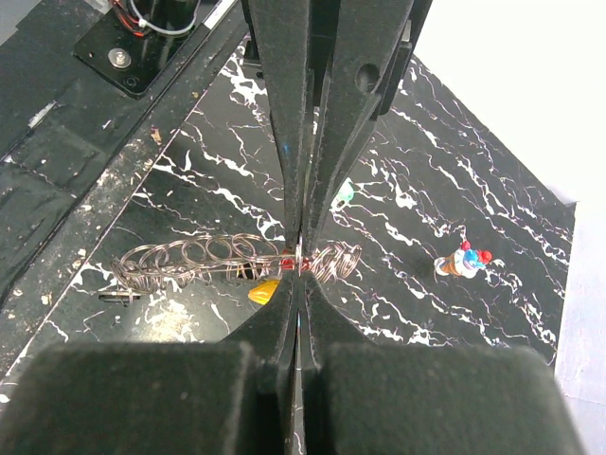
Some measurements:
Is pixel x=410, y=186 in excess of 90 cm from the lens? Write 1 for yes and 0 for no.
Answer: 0
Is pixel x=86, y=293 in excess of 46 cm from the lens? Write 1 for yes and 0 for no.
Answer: 0
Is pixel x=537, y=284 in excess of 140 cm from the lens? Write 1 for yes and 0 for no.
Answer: 0
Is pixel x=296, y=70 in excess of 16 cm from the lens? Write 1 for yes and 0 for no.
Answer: 0
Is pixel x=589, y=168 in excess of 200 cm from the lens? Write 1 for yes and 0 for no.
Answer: 0
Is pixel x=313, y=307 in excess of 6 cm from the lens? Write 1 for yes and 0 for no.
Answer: 1
